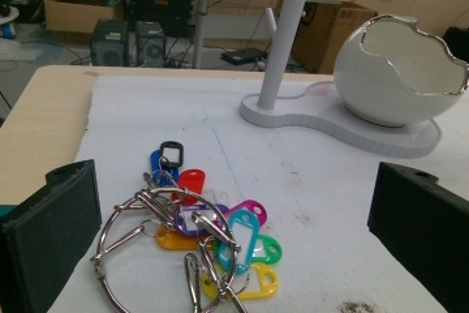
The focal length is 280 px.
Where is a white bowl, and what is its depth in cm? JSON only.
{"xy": [401, 80], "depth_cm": 28.1}
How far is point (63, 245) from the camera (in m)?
0.067
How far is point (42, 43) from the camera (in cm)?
217.2
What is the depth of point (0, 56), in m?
1.906
